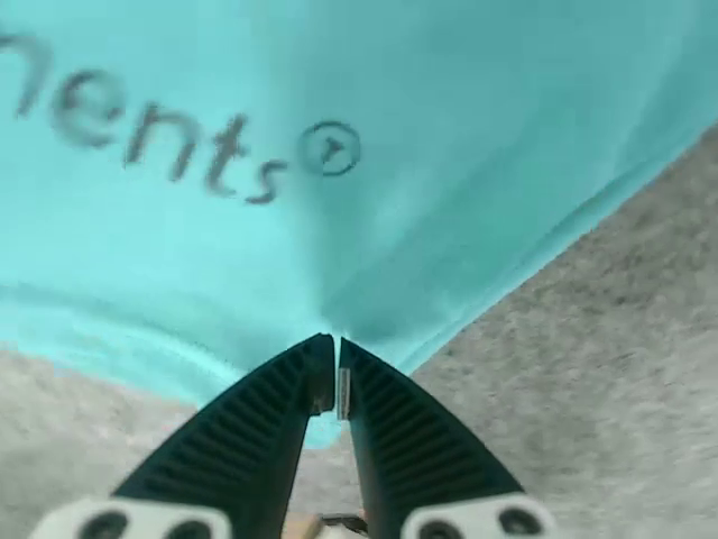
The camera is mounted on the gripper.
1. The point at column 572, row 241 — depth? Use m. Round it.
The depth is 0.14 m.
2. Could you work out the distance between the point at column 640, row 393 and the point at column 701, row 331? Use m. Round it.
Straight line: 0.03 m.
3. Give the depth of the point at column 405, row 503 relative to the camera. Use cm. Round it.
About 8 cm.
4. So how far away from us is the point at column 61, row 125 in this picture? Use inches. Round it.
The point at column 61, row 125 sits about 5 in away.
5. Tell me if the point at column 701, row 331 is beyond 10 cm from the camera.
Yep.
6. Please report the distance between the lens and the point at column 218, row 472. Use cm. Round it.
The camera is 9 cm from the point at column 218, row 472.
